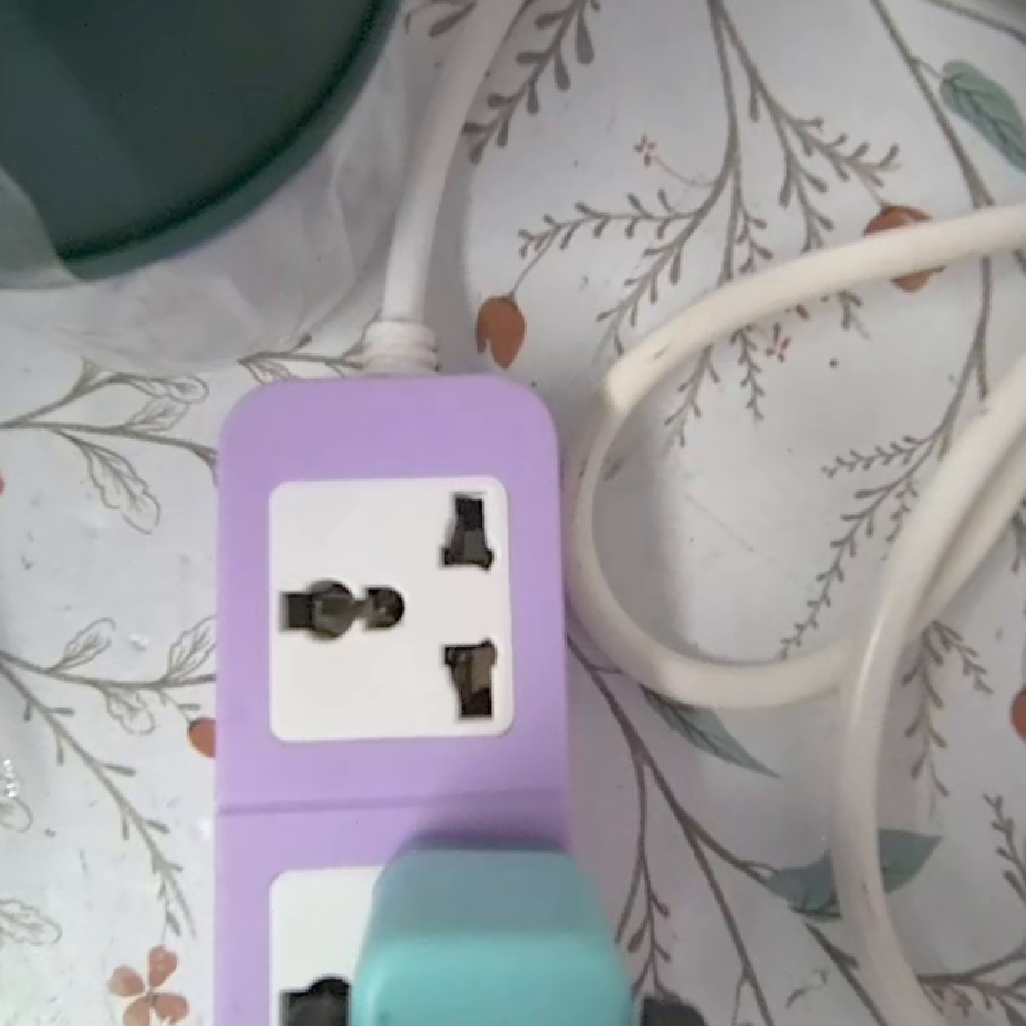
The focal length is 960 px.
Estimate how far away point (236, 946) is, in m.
0.128
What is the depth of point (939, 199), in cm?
17.5
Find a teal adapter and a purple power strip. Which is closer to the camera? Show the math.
Teal adapter: at (494, 988), depth ≈ 8.6 cm
Purple power strip: at (322, 803), depth ≈ 13.1 cm
Compare the depths: 8.6 < 13.1
Answer: teal adapter
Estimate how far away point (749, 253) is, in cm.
17.3
